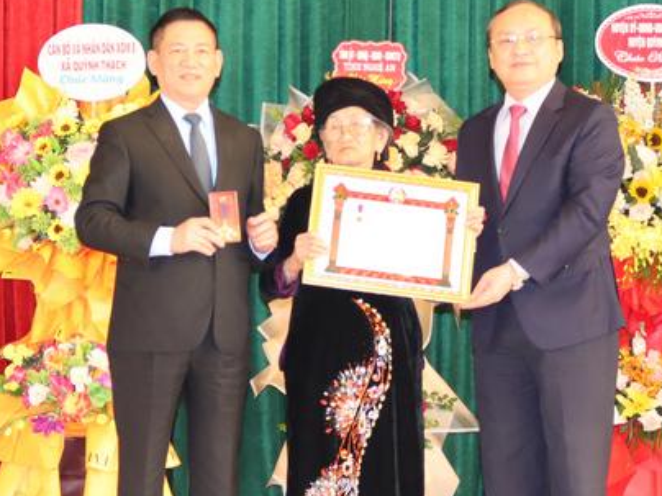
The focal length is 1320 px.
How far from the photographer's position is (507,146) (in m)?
3.45

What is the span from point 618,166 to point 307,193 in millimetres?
801

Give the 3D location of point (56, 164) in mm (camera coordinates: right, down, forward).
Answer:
(-903, -275, 4342)

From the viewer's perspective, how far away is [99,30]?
4.58 m

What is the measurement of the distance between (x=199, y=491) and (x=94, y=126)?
1.60 meters

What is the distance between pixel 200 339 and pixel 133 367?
182mm

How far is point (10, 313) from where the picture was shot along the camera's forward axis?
505 cm

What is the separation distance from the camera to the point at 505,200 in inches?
134

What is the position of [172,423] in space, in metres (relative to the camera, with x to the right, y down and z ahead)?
(-0.39, 0.44, 3.30)

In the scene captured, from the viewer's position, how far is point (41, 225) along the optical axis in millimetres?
4331

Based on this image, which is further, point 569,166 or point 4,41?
point 4,41

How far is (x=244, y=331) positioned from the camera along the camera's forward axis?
3317 millimetres

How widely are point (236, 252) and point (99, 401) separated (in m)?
1.32

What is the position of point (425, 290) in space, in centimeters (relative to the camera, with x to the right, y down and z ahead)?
(23, 10, 315)

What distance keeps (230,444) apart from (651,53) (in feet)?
8.14

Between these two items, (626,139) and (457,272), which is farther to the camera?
(626,139)

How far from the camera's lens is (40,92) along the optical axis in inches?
179

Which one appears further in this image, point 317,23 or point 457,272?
point 317,23

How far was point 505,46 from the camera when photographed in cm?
341

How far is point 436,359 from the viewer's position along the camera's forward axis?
200 inches

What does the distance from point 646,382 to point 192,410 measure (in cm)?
190
